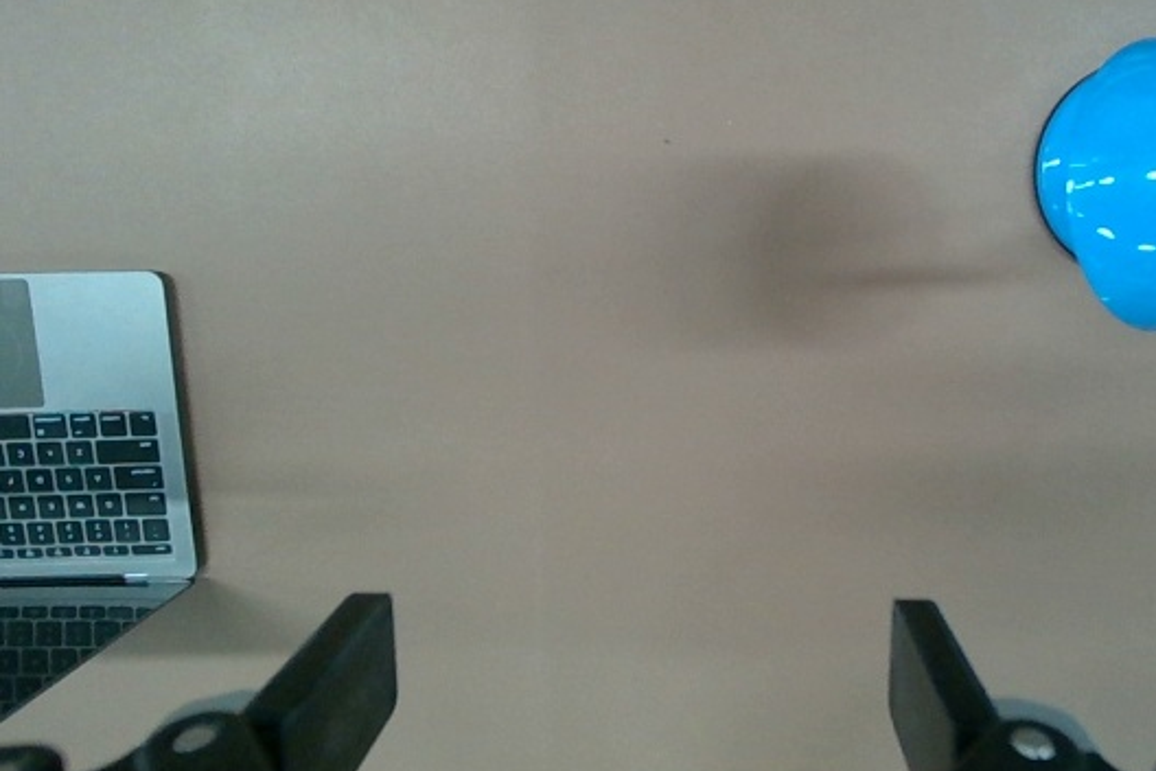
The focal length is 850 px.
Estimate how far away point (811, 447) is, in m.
0.579
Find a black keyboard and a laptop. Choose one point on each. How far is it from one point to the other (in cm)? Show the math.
Black keyboard: pixel (79, 474), depth ≈ 55.8 cm
Laptop: pixel (99, 544), depth ≈ 56.6 cm
Difference in the image plane ≈ 4.9 cm
Depth difference = 56.6 - 55.8 = 0.8 cm
Distance = √(difference in the image plane² + depth difference²) = √(4.9² + 0.8²) = 5.0 cm
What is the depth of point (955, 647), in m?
0.128
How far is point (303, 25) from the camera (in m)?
0.529
